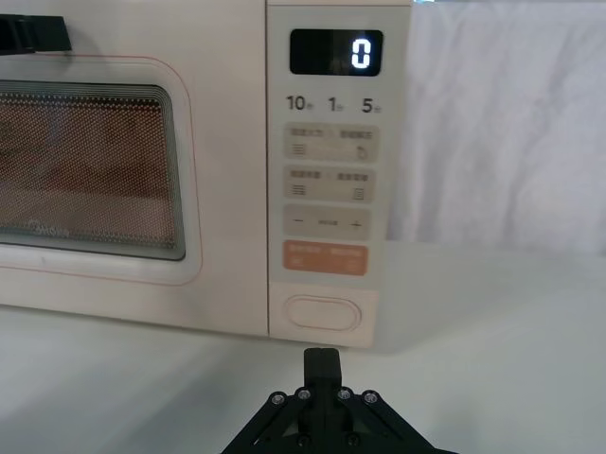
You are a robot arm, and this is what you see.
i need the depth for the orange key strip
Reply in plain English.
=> 26 centimetres or so.
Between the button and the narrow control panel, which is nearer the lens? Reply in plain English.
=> the narrow control panel
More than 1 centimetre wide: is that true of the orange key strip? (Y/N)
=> Y
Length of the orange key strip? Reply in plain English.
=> 6 centimetres end to end.
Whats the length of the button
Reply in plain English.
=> Roughly 5 centimetres at its longest.
